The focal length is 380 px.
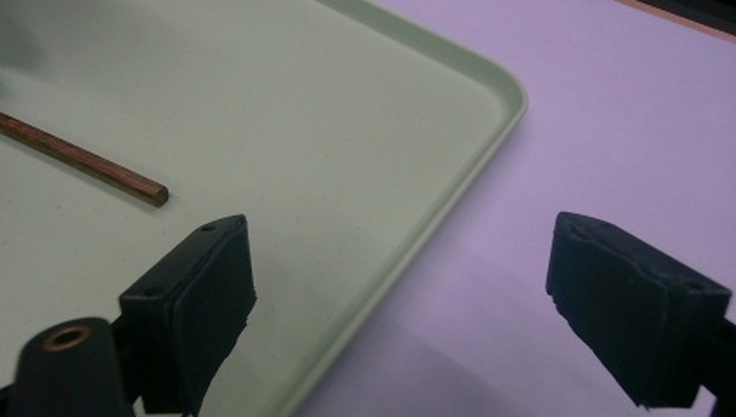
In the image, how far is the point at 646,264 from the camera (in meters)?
0.068

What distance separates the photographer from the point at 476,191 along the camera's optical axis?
6.72 inches

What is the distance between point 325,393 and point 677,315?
8.8 centimetres

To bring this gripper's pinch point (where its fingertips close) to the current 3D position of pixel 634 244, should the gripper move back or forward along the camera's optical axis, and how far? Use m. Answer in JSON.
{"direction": "back", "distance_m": 0.037}

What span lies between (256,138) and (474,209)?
0.332 ft

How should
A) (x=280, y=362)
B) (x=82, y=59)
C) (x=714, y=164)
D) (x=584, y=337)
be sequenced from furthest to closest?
1. (x=714, y=164)
2. (x=82, y=59)
3. (x=280, y=362)
4. (x=584, y=337)

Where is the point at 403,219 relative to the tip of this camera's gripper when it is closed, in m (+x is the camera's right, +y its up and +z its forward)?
(0.006, 0.002, 0.041)

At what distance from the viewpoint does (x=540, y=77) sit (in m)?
0.242

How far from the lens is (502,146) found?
0.193m

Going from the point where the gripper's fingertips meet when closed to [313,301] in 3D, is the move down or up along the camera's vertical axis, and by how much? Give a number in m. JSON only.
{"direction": "down", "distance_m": 0.025}

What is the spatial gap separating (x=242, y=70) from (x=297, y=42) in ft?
0.137

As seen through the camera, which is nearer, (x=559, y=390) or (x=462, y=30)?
(x=559, y=390)

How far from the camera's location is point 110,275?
0.396ft

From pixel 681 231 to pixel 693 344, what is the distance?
147 millimetres

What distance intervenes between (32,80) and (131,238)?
0.104 meters

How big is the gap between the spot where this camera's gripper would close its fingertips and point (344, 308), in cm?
3.5

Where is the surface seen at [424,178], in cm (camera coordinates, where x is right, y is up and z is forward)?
(2.5, 1.3, 16.9)

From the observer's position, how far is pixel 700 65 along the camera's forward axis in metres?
0.287

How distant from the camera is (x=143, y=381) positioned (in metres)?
0.062

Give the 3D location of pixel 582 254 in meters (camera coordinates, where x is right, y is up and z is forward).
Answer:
(0.047, -0.010, 0.082)

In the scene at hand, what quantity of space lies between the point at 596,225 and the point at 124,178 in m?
0.151

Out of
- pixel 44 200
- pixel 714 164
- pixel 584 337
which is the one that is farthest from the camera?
pixel 714 164

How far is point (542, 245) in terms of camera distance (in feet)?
0.518

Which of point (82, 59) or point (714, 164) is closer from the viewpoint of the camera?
point (82, 59)

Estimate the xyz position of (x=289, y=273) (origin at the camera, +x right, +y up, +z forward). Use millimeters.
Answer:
(-27, -23, 131)

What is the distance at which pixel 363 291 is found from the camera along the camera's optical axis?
0.131 metres

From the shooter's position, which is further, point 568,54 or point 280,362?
point 568,54
